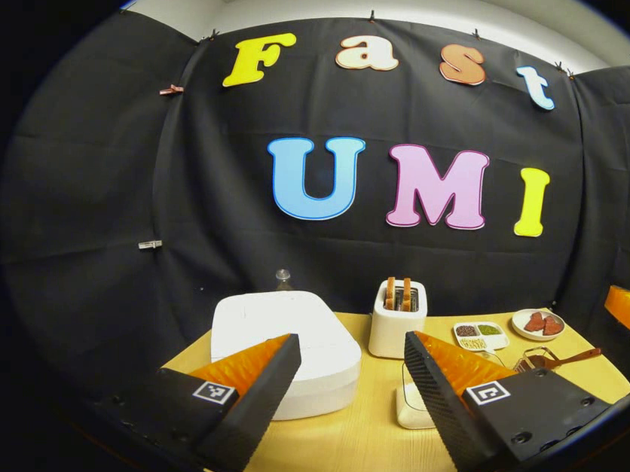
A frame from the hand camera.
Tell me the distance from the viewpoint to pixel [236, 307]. 46.6cm
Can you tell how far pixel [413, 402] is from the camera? 33.0cm
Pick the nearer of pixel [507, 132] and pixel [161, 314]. pixel [507, 132]
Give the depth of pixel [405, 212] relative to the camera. 73.1cm
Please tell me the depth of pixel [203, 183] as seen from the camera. 83.9cm
